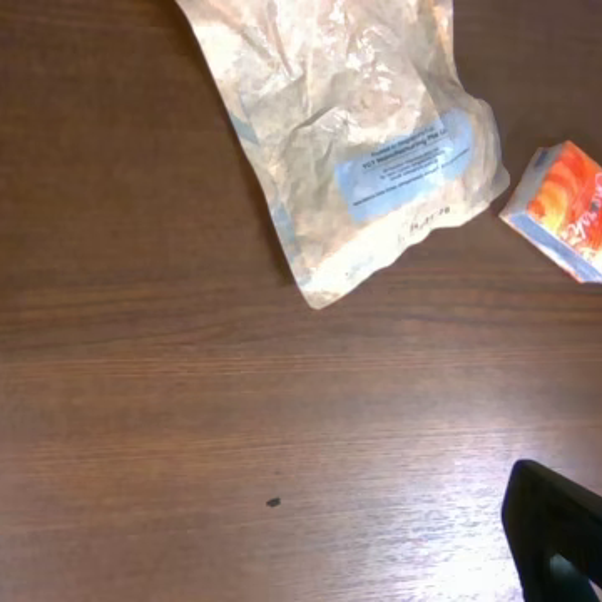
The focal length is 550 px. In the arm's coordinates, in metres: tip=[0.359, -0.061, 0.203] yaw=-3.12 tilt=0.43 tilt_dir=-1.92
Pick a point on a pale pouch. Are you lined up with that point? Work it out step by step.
Pale pouch: pixel (368, 134)
Going straight down, the gripper lands at: (179, 341)
Gap right in the image: about 0.096 m
Gap up in the image: about 0.112 m
Image right, in the arm's axes = (cos(yaw), sin(yaw)) = (cos(-3.12), sin(-3.12)) = (-1.000, -0.022)
Image up, in the arm's axes = (-sin(yaw), cos(yaw)) = (0.022, -1.000)
Move = gap right * image right + gap up * image up = 0.096 * (-1.000, -0.022) + 0.112 * (0.022, -1.000) = (-0.094, -0.114) m
Goal = tip + move = (0.359, -0.061) + (-0.094, -0.114) = (0.265, -0.175) m
Length of the move = sqrt((-0.094)^2 + (-0.114)^2) = 0.148 m
Lined up (within 0.02 m)? 0.148 >= 0.02, so no
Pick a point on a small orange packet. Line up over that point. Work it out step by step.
Small orange packet: pixel (572, 209)
Going straight down, the gripper lands at: (179, 341)
Gap right in the image: about 0.222 m
Gap up in the image: about 0.076 m
Image right, in the arm's axes = (cos(yaw), sin(yaw)) = (cos(-3.12), sin(-3.12)) = (-1.000, -0.022)
Image up, in the arm's axes = (-sin(yaw), cos(yaw)) = (0.022, -1.000)
Move = gap right * image right + gap up * image up = 0.222 * (-1.000, -0.022) + 0.076 * (0.022, -1.000) = (-0.220, -0.081) m
Goal = tip + move = (0.359, -0.061) + (-0.220, -0.081) = (0.139, -0.142) m
Length of the move = sqrt((-0.220)^2 + (-0.081)^2) = 0.234 m
Lined up already (within 0.02 m)? 0.234 >= 0.02, so no
